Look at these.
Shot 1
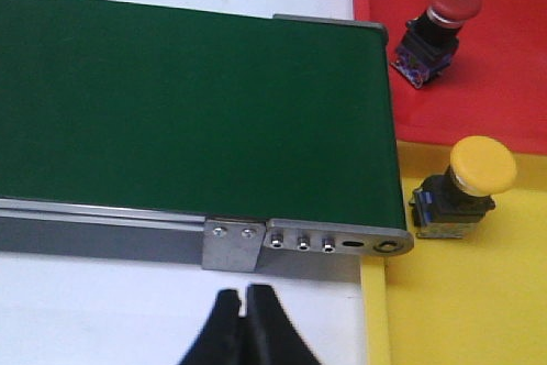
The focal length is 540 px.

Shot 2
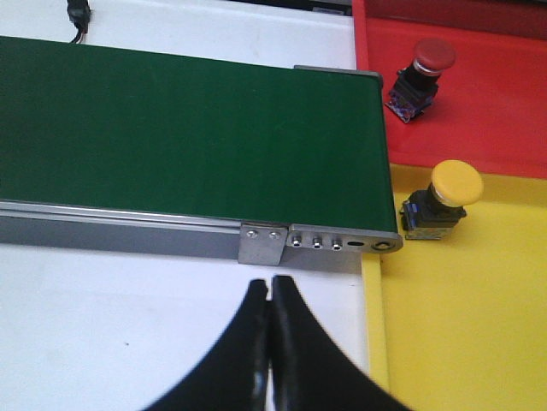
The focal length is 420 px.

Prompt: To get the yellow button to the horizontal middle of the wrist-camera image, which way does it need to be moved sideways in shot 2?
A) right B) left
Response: B

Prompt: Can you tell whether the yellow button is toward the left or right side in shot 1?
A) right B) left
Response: A

